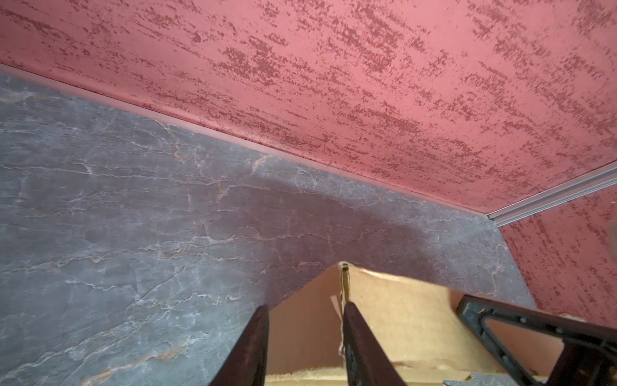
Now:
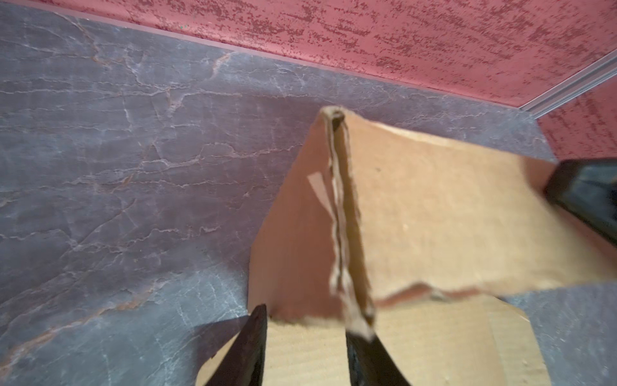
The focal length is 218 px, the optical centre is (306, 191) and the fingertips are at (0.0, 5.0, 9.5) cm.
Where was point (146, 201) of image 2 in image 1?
[191, 269]
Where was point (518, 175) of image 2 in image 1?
[439, 299]
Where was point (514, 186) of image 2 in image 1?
[435, 306]
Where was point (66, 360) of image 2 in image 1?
out of view
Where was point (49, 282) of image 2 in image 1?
[116, 328]
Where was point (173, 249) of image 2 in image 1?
[205, 312]
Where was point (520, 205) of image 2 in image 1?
[437, 318]
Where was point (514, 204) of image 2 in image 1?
[433, 317]
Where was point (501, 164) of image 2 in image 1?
[428, 292]
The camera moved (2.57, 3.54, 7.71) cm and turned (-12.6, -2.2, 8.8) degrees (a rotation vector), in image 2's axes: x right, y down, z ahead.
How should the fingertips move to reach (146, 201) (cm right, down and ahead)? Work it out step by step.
Same point in image 1: (191, 269)
Lens distortion: small
Corrected for the turn = (191, 269) rotated by (12.6, 2.2, -8.8) degrees = (216, 232)
Shift in x = 216 - 146 = 70 px
Pixels from centre = 216 - 306 = -90 px
Depth = (focal length · move right - pixels from centre · move ahead) / shift = (218 · 2.57 - (-90) · 7.71) / 70 = (560.26 - (-693.9)) / 70 = 1254.16 / 70 = 17.9 cm
Right of the camera = (x - centre x) · depth / focal length = (146 - 306) · 17.9 / 218 = -13.1 cm
Down from the camera = (y - centre y) · depth / focal length = (201 - 191) · 17.9 / 218 = 0.8 cm
From the fingertips = (right, down, depth) - fingertips = (-13.1, 0.8, 17.9) - (0.0, 5.0, 9.5) = (-13.1, -4.2, 8.4) cm
Is that point where the fingertips would close? no
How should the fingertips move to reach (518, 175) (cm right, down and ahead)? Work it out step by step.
Same point in image 1: (439, 299)
Lens distortion: small
Corrected for the turn = (439, 299) rotated by (12.6, 2.2, -8.8) degrees = (452, 226)
Shift in x = 452 - 518 = -66 px
Pixels from centre = 452 - 306 = 146 px
Depth = (focal length · move right - pixels from centre · move ahead) / shift = (218 · 2.57 - 146 · 7.71) / (-66) = (560.26 - 1125.66) / (-66) = -565.4 / (-66) = 8.6 cm
Right of the camera = (x - centre x) · depth / focal length = (518 - 306) · 8.6 / 218 = 8.4 cm
Down from the camera = (y - centre y) · depth / focal length = (175 - 191) · 8.6 / 218 = -0.6 cm
From the fingertips = (right, down, depth) - fingertips = (8.4, -0.6, 8.6) - (0.0, 5.0, 9.5) = (8.4, -5.6, -0.9) cm
Is that point where the fingertips would close? no
